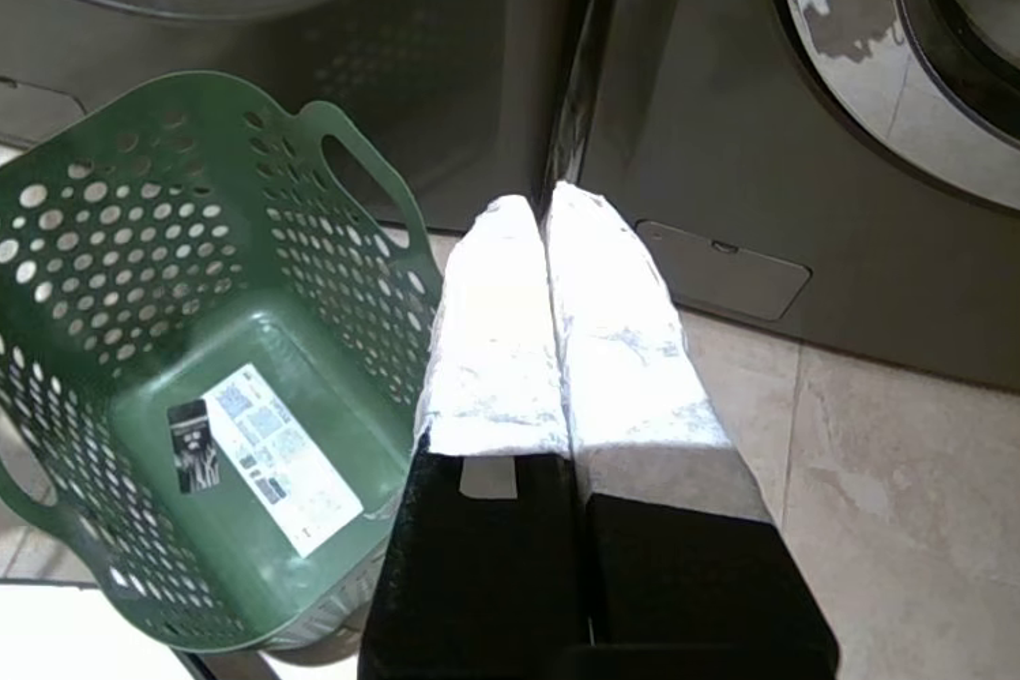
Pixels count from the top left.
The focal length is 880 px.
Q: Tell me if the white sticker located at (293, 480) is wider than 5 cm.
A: yep
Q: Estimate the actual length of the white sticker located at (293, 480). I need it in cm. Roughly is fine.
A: 19 cm
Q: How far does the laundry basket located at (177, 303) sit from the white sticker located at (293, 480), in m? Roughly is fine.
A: 0.21 m
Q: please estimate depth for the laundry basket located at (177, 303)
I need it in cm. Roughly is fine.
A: 86 cm
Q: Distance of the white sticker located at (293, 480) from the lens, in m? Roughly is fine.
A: 0.84 m
